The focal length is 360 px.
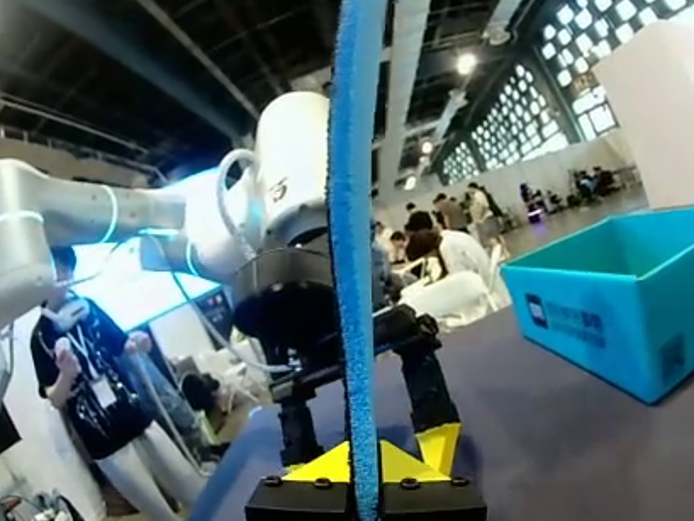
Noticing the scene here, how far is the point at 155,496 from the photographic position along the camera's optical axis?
3.771 feet

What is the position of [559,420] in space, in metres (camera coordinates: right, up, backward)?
(0.240, -0.173, -0.322)

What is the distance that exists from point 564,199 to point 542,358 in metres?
7.17

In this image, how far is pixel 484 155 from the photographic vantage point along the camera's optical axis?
7.47 m

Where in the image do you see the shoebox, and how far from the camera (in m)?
(633,304), 0.260 m

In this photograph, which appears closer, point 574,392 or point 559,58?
point 574,392

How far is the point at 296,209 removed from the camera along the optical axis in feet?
0.87

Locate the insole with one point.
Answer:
(353,235)

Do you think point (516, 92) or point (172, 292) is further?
point (516, 92)

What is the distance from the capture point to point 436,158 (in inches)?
302.25

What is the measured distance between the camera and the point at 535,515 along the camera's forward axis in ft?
0.69

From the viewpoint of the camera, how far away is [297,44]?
5.10 metres

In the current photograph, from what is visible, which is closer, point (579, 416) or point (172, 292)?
point (579, 416)

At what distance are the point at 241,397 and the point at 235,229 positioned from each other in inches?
157.69

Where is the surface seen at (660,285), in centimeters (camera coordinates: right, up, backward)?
(29.9, -1.1, -24.4)

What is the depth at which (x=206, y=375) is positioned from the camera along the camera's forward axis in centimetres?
357.7

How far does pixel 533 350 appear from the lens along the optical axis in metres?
0.53

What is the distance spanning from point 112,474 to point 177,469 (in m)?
0.32

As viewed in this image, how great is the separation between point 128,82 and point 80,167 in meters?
1.57
